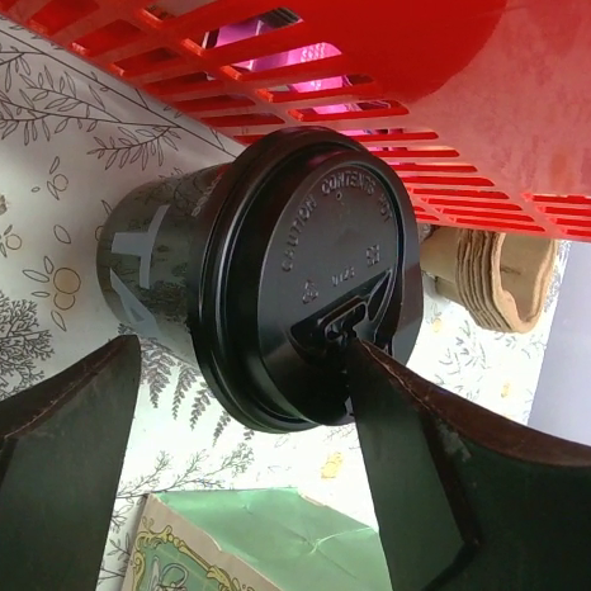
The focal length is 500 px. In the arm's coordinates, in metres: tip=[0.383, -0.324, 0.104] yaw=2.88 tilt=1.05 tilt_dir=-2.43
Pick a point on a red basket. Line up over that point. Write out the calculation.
Red basket: pixel (518, 122)
Spot straight below the gripper: (243, 351)
Error right in the image ~ 0.049 m
Error up in the image ~ 0.066 m
Image right, in the arm's axes = (cos(yaw), sin(yaw)) = (cos(2.88), sin(2.88)) = (-0.966, 0.259)
Image up, in the arm's axes = (-sin(yaw), cos(yaw)) = (-0.259, -0.966)
Move = error right * image right + error up * image up = 0.049 * (-0.966, 0.259) + 0.066 * (-0.259, -0.966) = (-0.064, -0.051) m
New position = tip + move = (0.383, -0.324) + (-0.064, -0.051) = (0.319, -0.375) m
Distance to move = sqrt((-0.064)**2 + (-0.051)**2) = 0.082 m
Lined up to begin with (within 0.02 m)? 0.082 >= 0.02, so no
